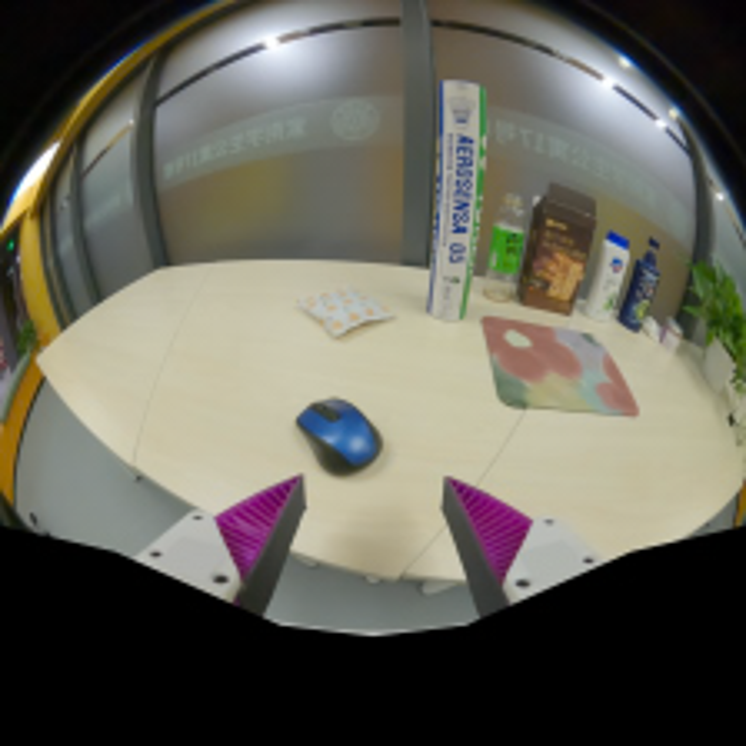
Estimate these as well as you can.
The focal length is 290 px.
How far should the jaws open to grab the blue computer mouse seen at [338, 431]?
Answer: 5.4cm, roughly.
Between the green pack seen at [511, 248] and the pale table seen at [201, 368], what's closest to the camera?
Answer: The pale table, I think.
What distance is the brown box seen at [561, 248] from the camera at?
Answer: 41.0cm from the camera.
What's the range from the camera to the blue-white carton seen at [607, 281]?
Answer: The depth is 42.3cm.
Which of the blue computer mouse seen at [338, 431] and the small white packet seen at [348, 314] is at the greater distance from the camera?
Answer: The small white packet is deeper.
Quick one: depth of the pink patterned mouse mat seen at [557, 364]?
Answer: It's about 36.8cm away.
